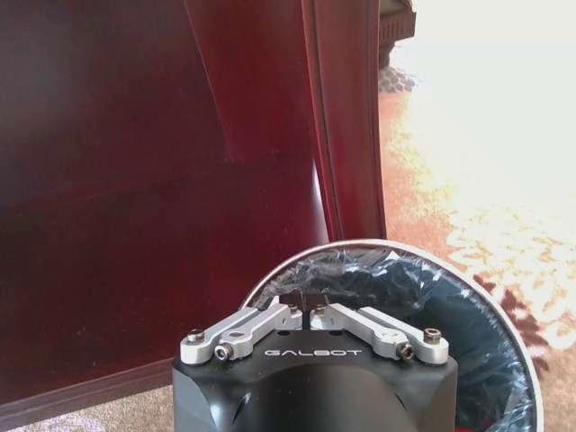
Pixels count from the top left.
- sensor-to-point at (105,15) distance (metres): 0.57
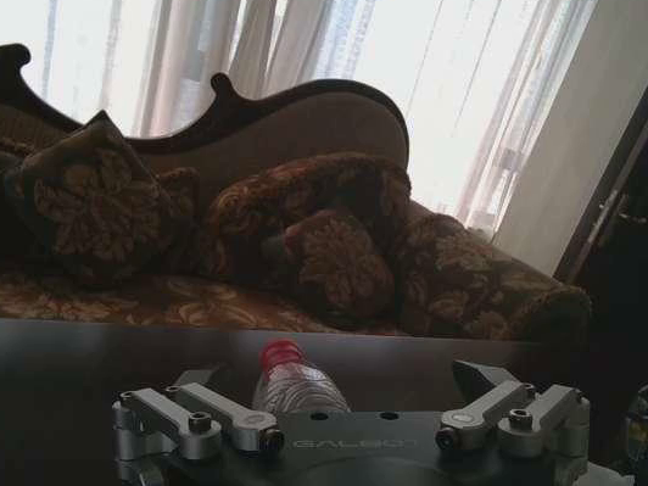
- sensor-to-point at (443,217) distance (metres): 1.69
